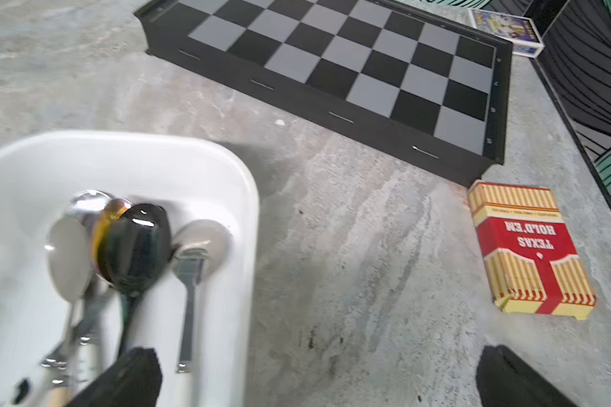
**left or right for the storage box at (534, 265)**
right

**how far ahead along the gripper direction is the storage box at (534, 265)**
roughly 13.2 cm

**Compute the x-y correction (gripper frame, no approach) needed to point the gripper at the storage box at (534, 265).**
right by 16.4 cm, down by 8.0 cm

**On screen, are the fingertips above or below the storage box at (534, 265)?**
below

